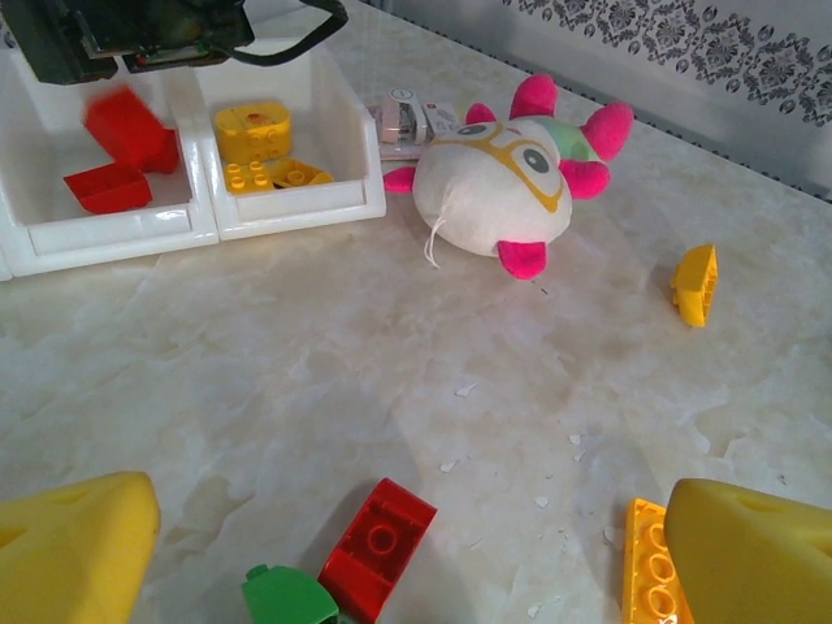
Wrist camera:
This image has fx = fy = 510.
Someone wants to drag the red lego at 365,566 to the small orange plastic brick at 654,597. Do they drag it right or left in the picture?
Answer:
Right.
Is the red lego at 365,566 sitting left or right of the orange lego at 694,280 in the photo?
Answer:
Left.
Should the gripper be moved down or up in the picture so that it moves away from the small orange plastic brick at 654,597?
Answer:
Up.
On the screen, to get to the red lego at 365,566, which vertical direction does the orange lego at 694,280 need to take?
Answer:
Down.
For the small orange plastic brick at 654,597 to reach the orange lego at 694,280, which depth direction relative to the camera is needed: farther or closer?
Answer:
Farther.
